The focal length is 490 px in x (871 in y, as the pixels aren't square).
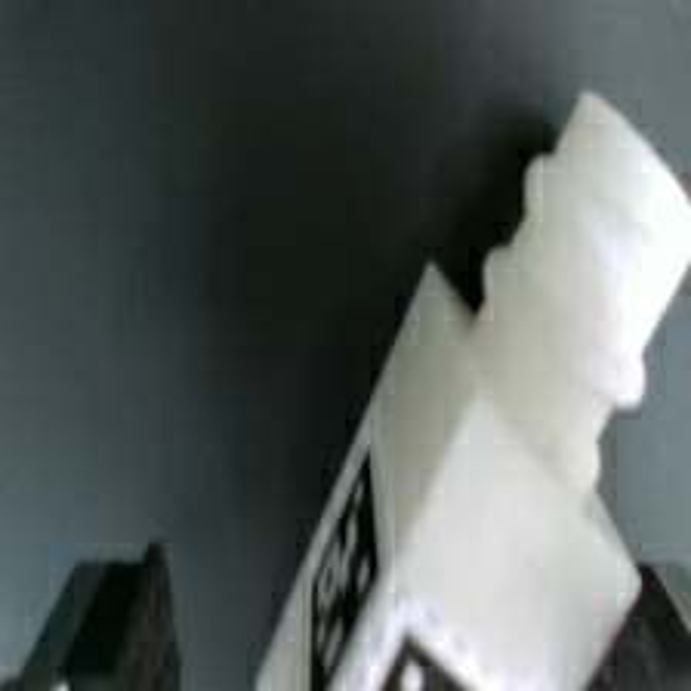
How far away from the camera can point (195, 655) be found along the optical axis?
0.105 metres

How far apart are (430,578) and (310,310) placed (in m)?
0.039

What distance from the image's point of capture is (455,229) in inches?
3.42

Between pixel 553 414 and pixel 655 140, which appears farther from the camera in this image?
pixel 655 140

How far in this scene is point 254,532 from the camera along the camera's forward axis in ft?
0.324

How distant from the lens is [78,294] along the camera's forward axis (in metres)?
0.086

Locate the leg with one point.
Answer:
(464, 464)

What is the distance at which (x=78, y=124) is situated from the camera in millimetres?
80

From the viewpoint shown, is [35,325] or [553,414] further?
[35,325]

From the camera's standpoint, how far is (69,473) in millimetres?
94

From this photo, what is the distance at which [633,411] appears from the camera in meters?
0.096

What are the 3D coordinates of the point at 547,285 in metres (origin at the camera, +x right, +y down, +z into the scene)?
(0.025, -0.004, 0.062)

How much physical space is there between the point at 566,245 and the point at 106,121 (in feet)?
0.234

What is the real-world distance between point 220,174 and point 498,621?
5.8 centimetres

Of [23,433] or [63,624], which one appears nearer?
[63,624]

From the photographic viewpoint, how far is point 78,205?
3.27 inches

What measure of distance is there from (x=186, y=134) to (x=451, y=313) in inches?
1.85

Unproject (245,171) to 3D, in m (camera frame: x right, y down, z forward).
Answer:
(-0.018, -0.016, 0.083)
